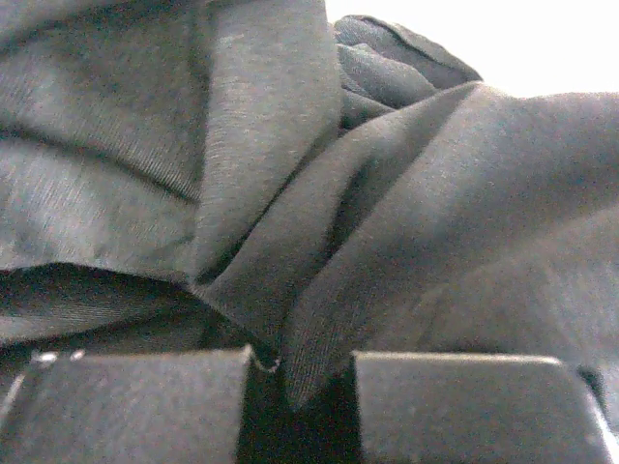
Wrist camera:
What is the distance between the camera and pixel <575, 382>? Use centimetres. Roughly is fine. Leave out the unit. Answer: 3
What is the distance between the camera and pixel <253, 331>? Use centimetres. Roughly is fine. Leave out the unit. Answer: 9
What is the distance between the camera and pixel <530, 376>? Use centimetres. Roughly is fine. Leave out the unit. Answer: 3
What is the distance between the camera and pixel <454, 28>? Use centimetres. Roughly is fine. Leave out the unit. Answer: 14
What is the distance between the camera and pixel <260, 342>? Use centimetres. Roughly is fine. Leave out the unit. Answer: 9
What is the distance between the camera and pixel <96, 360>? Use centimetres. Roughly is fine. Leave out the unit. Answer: 3
